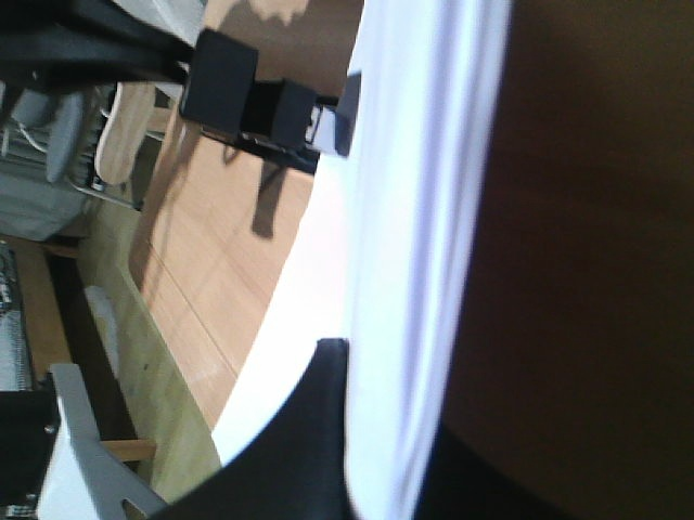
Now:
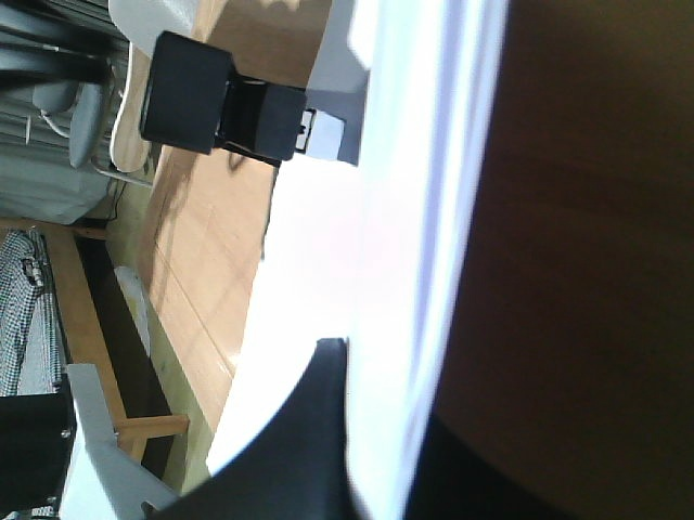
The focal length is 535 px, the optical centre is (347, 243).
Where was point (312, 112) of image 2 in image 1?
[320, 109]
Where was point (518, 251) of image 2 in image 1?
[497, 228]
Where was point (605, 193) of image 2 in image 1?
[569, 176]
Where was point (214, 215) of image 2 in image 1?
[212, 213]
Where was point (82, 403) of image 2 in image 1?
[67, 400]
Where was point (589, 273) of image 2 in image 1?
[556, 242]
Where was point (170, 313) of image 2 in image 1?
[163, 308]
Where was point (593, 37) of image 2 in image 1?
[561, 50]
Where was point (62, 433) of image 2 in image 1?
[45, 428]
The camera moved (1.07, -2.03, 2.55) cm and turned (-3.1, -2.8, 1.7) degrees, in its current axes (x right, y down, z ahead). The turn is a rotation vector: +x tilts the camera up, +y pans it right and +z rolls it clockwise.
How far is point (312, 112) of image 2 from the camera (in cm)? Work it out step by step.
Same point in image 1: (320, 109)
Lens distortion: small
With the camera's turn undone = (320, 109) rotated by (3.1, 2.8, -1.7) degrees = (342, 78)
Parallax in y = 78 - 112 = -34 px
Pixels from centre = 78 - 243 = -165 px
Depth = (focal length * move down - pixels from centre * move ahead) / parallax = (535 * (-2.03) - (-165) * 2.55) / (-34) = (-1086.05 - (-420.75)) / (-34) = -665.3 / (-34) = 19.6 cm
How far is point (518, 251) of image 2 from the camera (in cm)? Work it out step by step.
Same point in image 1: (497, 228)
Lens distortion: small
With the camera's turn undone = (497, 228) rotated by (3.1, 2.8, -1.7) degrees = (525, 194)
Parallax in y = 194 - 251 = -57 px
Pixels from centre = 194 - 243 = -49 px
Depth = (focal length * move down - pixels from centre * move ahead) / parallax = (535 * (-2.03) - (-49) * 2.55) / (-57) = (-1086.05 - (-124.95)) / (-57) = -961.1 / (-57) = 16.9 cm
